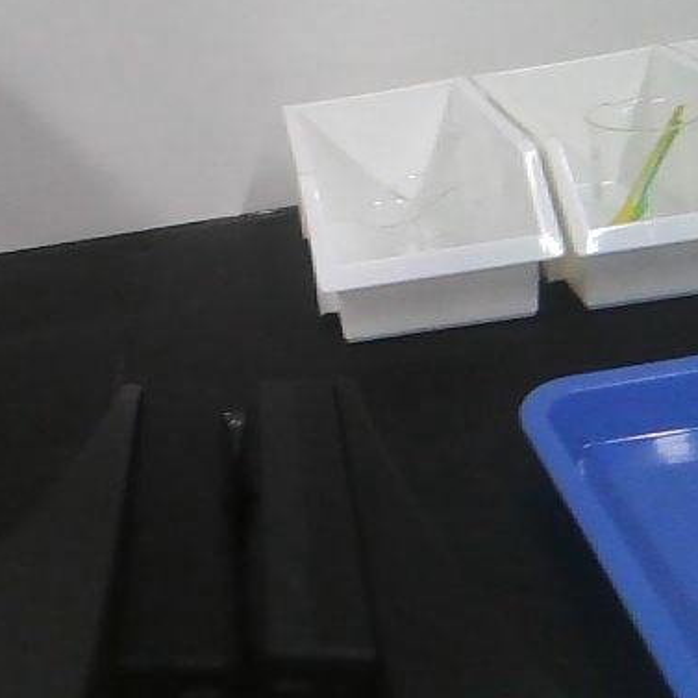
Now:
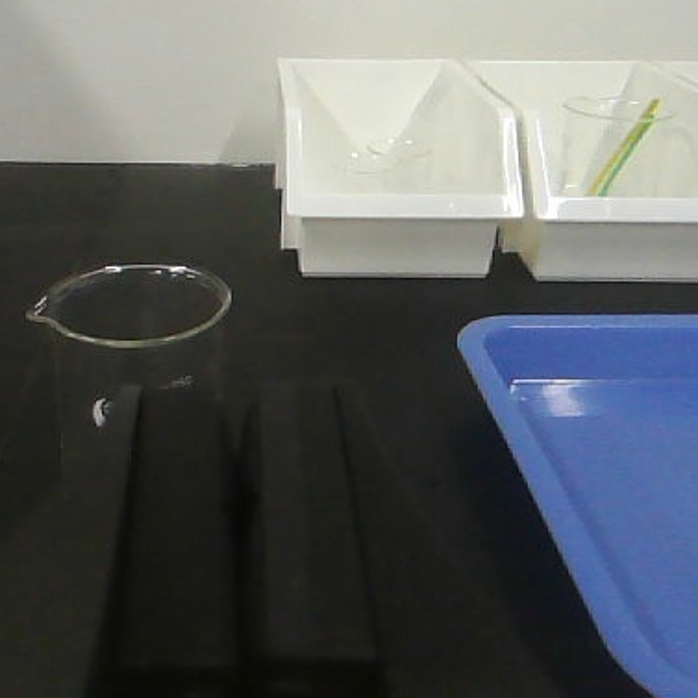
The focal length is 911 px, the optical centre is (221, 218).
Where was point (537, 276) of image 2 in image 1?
[589, 305]
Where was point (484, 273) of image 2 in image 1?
[533, 310]
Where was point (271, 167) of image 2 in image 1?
[296, 211]
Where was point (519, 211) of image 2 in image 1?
[558, 250]
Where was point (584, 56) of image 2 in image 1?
[597, 46]
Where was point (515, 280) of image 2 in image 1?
[567, 312]
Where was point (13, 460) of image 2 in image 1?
hidden
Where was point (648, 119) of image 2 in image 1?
[676, 125]
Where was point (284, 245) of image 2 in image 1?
[323, 310]
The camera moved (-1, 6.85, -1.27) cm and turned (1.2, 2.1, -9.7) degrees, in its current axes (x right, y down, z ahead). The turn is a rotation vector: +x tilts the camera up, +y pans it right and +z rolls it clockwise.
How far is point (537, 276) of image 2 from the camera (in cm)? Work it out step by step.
Match in image 1: (589, 305)
Lens distortion: small
Corrected for the turn = (589, 305) rotated by (-1.2, -2.1, 9.7) degrees = (531, 380)
Parallax in y = 380 - 276 = 104 px
Pixels from centre = 380 - 218 = 162 px
Depth = (focal length * move down - pixels from centre * move ahead) / parallax = (911 * 6.85 - 162 * (-1.27)) / 104 = (6240.35 - (-205.74)) / 104 = 6446.09 / 104 = 62.0 cm
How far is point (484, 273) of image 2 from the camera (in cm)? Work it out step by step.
Match in image 1: (533, 310)
Lens distortion: small
Corrected for the turn = (533, 310) rotated by (-1.2, -2.1, 9.7) degrees = (476, 376)
Parallax in y = 376 - 273 = 103 px
Pixels from centre = 376 - 218 = 158 px
Depth = (focal length * move down - pixels from centre * move ahead) / parallax = (911 * 6.85 - 158 * (-1.27)) / 103 = (6240.35 - (-200.66)) / 103 = 6441.01 / 103 = 62.5 cm
